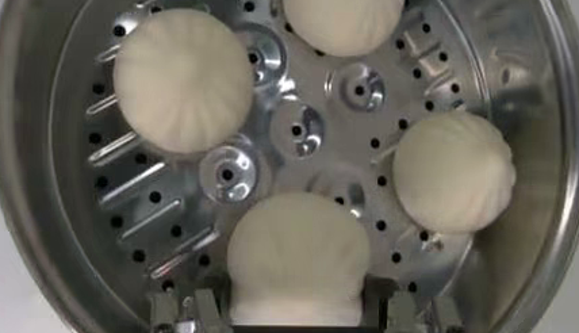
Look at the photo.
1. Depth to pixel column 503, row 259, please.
262 millimeters
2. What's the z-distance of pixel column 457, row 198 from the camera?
261 millimeters
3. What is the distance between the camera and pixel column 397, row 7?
265 millimeters
